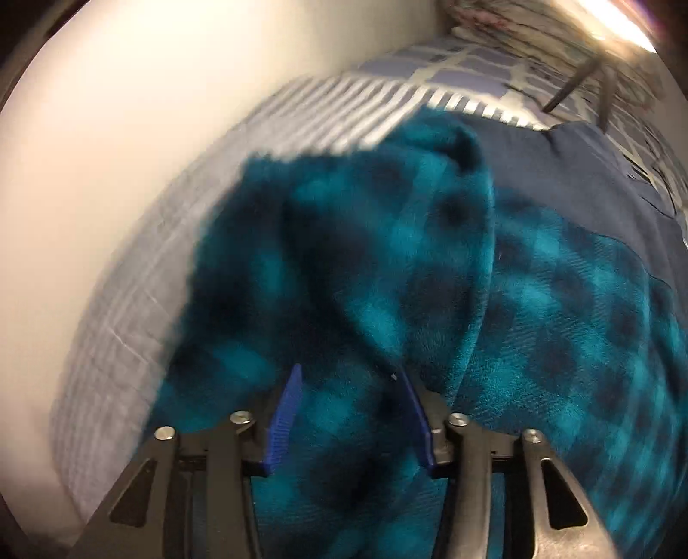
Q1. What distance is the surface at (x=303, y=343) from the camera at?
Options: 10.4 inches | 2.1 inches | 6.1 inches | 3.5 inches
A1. 6.1 inches

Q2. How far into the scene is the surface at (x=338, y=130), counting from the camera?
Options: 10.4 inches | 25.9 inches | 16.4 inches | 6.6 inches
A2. 10.4 inches

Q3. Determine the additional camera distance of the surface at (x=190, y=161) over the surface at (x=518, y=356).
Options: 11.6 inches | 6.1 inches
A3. 6.1 inches

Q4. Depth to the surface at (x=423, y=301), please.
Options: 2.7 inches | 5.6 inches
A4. 5.6 inches

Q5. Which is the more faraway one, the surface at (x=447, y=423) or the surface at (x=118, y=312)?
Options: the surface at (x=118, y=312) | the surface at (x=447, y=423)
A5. the surface at (x=118, y=312)

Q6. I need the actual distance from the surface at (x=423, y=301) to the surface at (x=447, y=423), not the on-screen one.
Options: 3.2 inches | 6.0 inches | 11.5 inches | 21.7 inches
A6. 3.2 inches

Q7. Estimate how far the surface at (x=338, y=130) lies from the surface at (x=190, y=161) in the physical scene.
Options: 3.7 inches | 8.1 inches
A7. 8.1 inches

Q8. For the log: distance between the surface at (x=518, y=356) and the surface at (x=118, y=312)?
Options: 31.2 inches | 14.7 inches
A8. 14.7 inches

